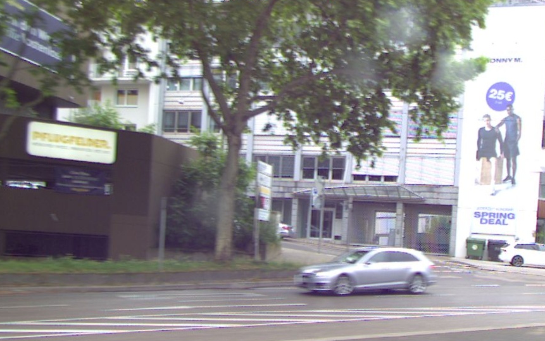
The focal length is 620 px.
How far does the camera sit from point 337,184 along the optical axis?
150 feet

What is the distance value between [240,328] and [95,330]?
2.21m

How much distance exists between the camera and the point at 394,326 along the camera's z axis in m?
10.2

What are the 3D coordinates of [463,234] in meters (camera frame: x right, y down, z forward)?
(13.31, 4.25, 42.53)

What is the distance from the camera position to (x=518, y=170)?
4201cm

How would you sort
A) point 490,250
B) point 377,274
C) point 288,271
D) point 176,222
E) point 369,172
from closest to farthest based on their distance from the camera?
point 377,274
point 288,271
point 176,222
point 490,250
point 369,172

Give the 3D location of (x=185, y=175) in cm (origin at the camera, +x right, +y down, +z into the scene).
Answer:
(-404, 30, 2992)

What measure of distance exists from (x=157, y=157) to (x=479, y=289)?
48.0 feet

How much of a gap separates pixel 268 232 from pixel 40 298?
16270mm

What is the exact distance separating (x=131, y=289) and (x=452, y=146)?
1243 inches

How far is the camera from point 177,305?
13.8 m

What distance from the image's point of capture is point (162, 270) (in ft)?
65.3

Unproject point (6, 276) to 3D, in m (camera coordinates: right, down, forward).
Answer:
(-7.52, 2.91, 17.98)

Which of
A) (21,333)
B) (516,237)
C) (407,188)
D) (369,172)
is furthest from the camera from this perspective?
(369,172)

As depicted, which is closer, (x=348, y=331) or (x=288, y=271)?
(x=348, y=331)

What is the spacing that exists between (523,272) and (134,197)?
721 inches

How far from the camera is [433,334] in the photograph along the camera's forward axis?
8303 mm

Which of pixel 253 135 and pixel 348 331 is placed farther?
pixel 253 135

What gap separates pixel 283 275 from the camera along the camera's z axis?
22072 millimetres

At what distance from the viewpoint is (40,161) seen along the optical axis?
27.4 meters

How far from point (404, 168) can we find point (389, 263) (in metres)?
26.3

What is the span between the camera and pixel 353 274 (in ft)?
60.7

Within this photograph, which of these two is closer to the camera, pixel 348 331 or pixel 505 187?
pixel 348 331
